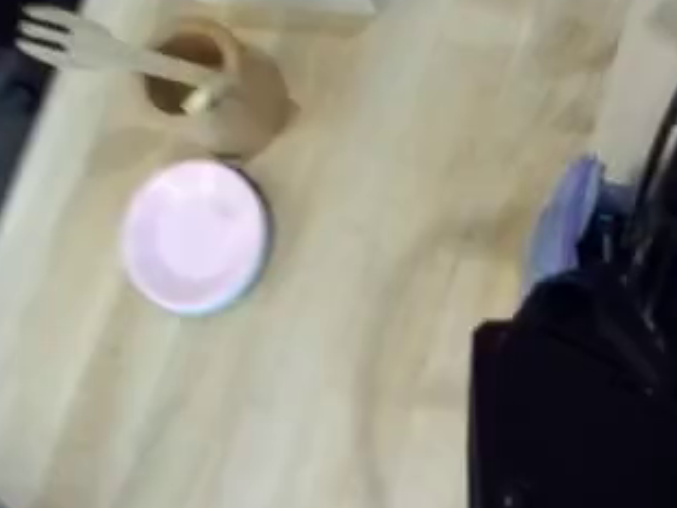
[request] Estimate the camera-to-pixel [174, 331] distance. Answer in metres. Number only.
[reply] 0.444
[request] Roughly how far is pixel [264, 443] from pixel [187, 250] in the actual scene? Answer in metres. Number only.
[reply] 0.109
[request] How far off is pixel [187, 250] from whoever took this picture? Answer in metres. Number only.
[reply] 0.439
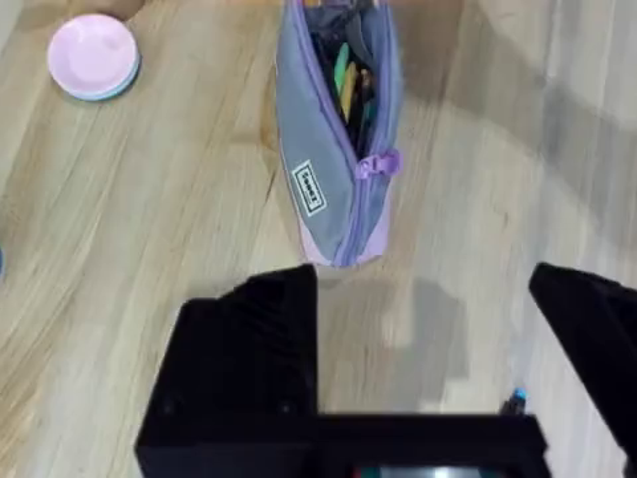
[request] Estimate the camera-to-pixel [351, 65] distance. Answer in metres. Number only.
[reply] 0.428
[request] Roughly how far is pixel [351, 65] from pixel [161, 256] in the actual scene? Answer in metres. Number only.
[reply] 0.236
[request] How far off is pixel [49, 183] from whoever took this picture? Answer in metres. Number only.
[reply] 0.429
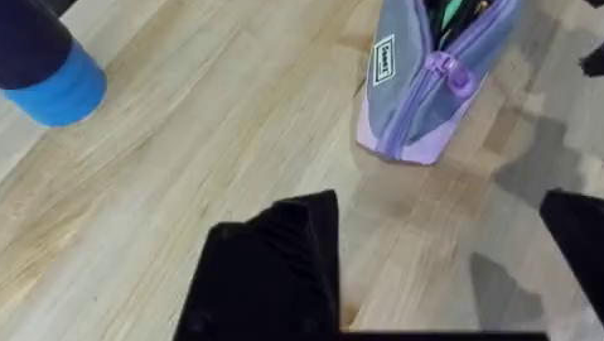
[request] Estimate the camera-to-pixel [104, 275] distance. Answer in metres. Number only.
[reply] 0.367
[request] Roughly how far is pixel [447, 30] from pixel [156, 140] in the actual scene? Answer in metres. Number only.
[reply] 0.272
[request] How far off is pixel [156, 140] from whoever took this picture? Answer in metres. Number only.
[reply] 0.415
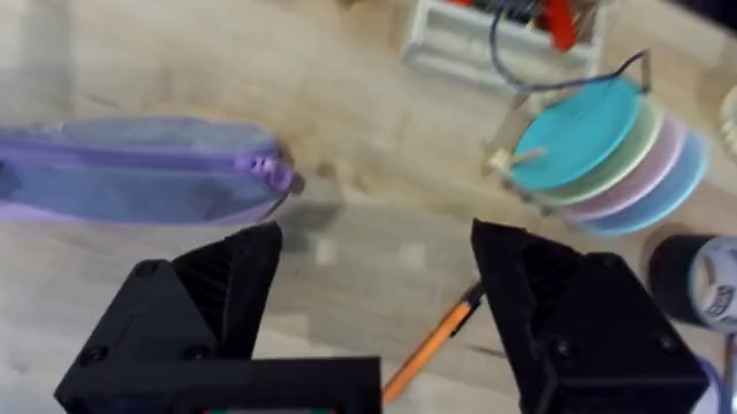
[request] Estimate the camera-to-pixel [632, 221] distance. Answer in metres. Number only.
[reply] 0.341
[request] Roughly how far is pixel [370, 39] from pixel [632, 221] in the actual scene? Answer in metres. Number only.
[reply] 0.277
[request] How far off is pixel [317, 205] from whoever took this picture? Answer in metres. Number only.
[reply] 0.375
